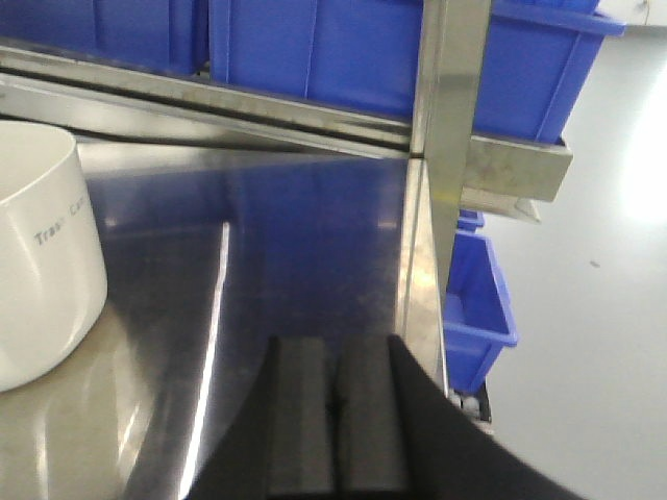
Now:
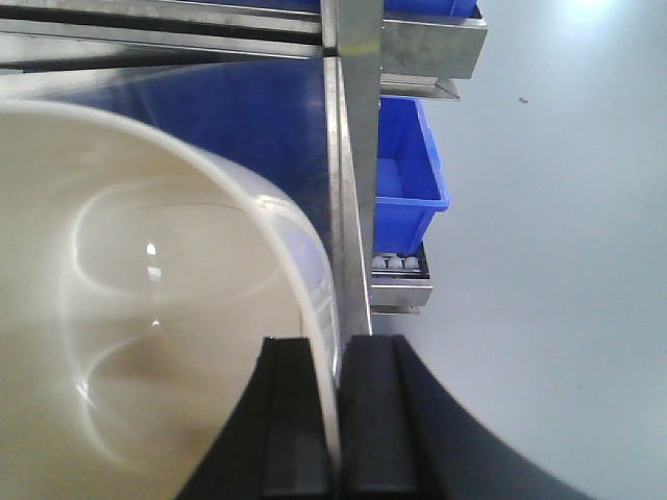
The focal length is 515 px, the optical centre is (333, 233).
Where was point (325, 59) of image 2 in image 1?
[411, 160]
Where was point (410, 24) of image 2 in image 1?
[495, 143]
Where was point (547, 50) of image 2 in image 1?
[620, 218]
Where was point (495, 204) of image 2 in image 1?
[564, 361]
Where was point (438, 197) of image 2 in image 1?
[506, 331]
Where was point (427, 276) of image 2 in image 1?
[489, 420]
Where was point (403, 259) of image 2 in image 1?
[462, 399]
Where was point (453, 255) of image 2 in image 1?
[516, 409]
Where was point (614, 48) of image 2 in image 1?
out of view
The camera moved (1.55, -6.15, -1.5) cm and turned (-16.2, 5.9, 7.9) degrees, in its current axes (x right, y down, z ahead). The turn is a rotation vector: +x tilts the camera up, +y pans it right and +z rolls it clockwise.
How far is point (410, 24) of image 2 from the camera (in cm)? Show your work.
Same point in image 1: (495, 143)
Lens distortion: small
With the camera's turn undone = (495, 143) rotated by (16.2, -5.9, -7.9) degrees = (426, -35)
Parallax in y = -35 - 24 = -59 px
Pixels from centre = -35 - 233 = -268 px
Depth = (focal length * move down - pixels from centre * move ahead) / parallax = (515 * (-6.15) - (-268) * (-1.5)) / (-59) = (-3167.25 - 402) / (-59) = -3569.25 / (-59) = 60.5 cm
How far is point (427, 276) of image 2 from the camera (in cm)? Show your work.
Same point in image 1: (489, 420)
Lens distortion: small
With the camera's turn undone = (489, 420) rotated by (16.2, -5.9, -7.9) degrees = (439, 247)
Parallax in y = 247 - 276 = -29 px
Pixels from centre = 247 - 233 = 14 px
Depth = (focal length * move down - pixels from centre * move ahead) / parallax = (515 * (-6.15) - 14 * (-1.5)) / (-29) = (-3167.25 - (-21)) / (-29) = -3146.25 / (-29) = 108.5 cm
